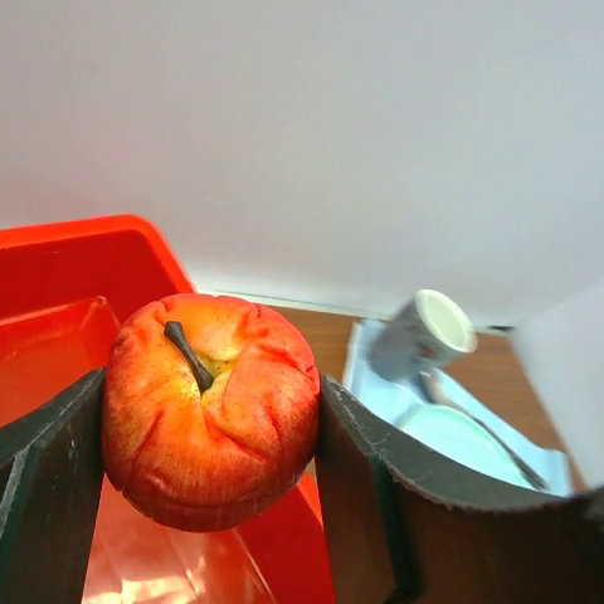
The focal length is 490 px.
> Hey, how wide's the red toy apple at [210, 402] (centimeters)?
About 5.3 centimeters.
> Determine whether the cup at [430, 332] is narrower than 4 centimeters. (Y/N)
N.
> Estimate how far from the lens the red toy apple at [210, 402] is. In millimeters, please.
I'd say 116 millimeters.
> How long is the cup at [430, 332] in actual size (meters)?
close to 0.100 meters
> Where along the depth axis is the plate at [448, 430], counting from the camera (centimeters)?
Somewhere near 50.4 centimeters.
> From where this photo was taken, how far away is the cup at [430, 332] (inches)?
I'd estimate 17.4 inches.
